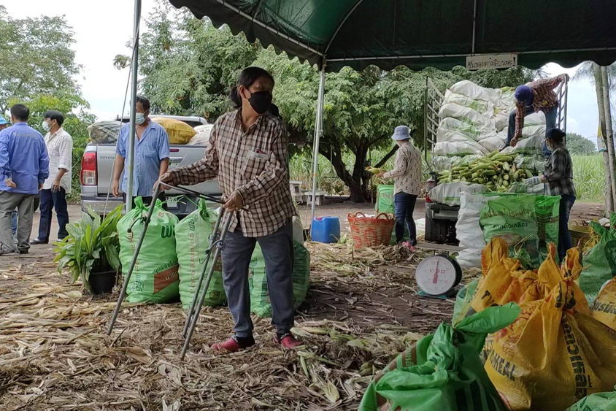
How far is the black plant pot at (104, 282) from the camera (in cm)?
602.7
